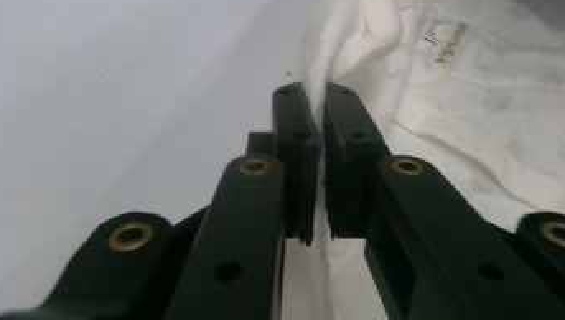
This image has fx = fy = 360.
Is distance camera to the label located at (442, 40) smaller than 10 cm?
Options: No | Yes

No

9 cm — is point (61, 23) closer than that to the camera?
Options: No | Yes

No

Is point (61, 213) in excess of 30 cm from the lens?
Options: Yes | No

No

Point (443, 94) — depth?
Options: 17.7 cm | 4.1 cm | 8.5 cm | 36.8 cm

17.7 cm

